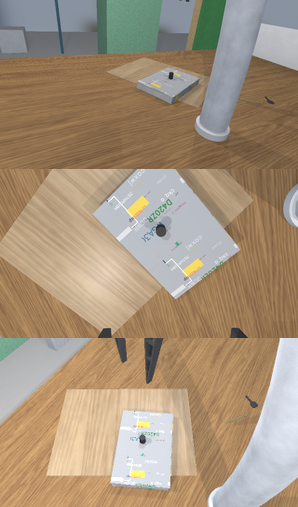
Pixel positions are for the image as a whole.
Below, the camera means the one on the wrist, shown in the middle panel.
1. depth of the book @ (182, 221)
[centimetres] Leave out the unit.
37.1
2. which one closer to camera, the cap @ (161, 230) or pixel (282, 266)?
cap @ (161, 230)
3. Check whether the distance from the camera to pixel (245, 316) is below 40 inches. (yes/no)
yes
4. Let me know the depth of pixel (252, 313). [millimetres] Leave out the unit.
455
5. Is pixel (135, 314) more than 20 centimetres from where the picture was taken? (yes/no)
yes
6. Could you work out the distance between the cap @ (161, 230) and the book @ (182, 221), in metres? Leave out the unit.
0.047
